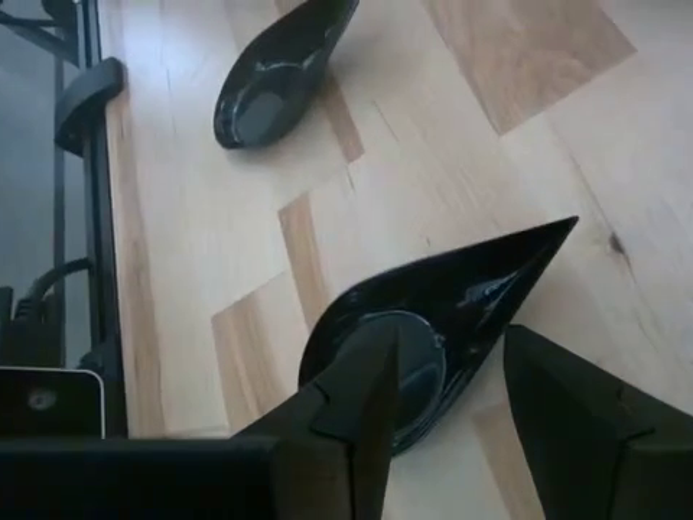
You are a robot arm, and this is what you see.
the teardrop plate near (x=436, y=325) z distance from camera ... 12.9 centimetres
